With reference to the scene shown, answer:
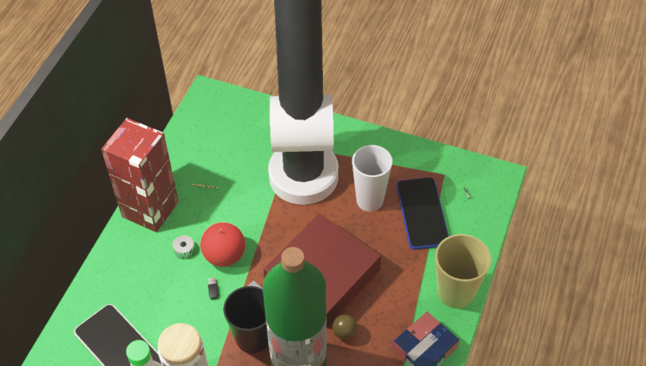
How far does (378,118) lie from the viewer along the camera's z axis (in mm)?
3064

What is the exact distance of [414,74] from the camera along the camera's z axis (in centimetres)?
317.3

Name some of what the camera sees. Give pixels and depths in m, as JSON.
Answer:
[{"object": "box", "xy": [141, 174], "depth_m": 1.567}, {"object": "jar", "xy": [181, 347], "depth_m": 1.410}]

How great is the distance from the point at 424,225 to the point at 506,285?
1082mm

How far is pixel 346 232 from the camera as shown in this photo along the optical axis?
1644mm

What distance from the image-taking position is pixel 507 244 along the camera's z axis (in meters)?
2.785

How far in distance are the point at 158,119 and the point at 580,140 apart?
149.7cm

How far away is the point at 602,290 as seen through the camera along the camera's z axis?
2694 mm

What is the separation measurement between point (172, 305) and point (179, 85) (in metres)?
1.630

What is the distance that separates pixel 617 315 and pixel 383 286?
1241 mm

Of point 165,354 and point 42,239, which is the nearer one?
point 165,354

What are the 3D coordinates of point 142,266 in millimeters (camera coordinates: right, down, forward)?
(-304, 141, 1662)

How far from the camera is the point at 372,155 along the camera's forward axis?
5.512 feet

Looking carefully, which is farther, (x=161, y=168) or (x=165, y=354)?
(x=161, y=168)

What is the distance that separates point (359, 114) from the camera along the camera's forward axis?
121.00 inches

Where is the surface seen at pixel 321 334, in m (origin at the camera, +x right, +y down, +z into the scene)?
(-0.002, 0.219, 1.430)

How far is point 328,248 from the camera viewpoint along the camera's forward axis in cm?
162.6

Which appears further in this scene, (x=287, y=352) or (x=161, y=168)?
(x=161, y=168)
